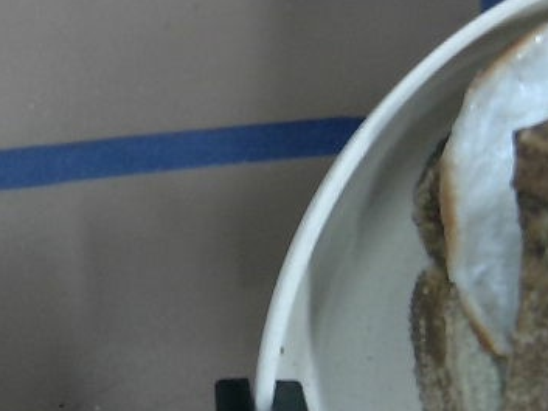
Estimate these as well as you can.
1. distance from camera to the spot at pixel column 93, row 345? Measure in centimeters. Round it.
20 cm
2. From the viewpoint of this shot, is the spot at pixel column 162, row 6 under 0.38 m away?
yes
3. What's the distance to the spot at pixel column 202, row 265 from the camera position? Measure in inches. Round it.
8 in
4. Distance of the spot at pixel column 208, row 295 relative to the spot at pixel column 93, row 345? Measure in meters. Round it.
0.04 m
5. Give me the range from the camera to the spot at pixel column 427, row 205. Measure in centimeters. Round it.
19 cm
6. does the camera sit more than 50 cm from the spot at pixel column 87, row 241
no
